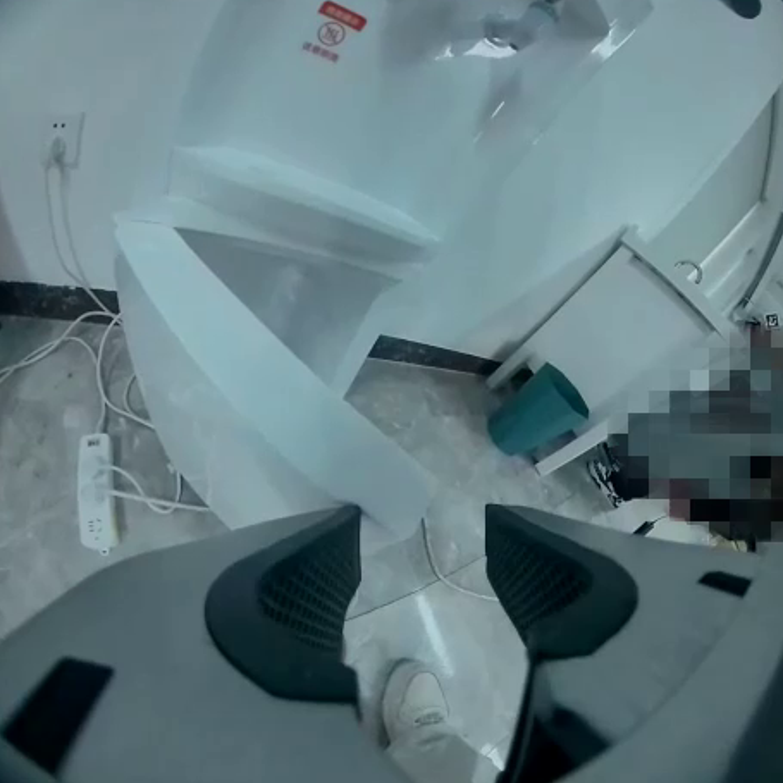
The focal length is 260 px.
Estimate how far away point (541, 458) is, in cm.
92.8
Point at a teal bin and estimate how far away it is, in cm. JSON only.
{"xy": [548, 406], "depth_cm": 71.8}
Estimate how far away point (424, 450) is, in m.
0.68
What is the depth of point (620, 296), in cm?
73.3
